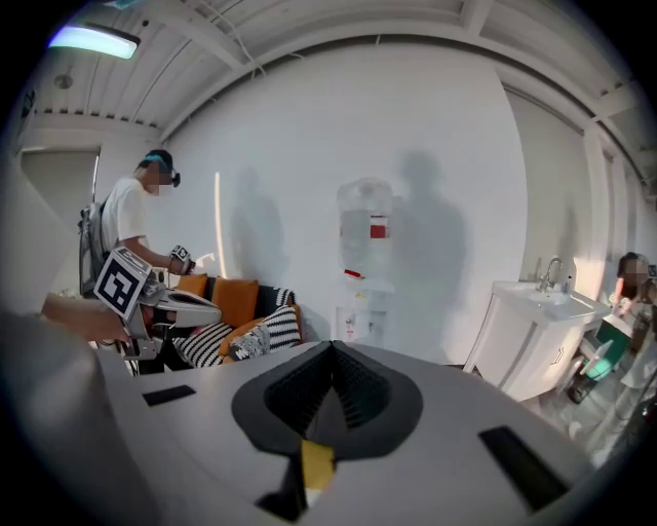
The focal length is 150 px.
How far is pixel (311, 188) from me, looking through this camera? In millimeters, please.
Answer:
931 mm.
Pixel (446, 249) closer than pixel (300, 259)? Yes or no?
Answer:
Yes.
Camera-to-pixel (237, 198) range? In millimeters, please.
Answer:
I'd estimate 1116 mm.
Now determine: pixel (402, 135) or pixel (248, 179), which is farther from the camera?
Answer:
The more distant is pixel (248, 179).
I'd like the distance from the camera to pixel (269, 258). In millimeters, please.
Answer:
Depth: 1125 mm.
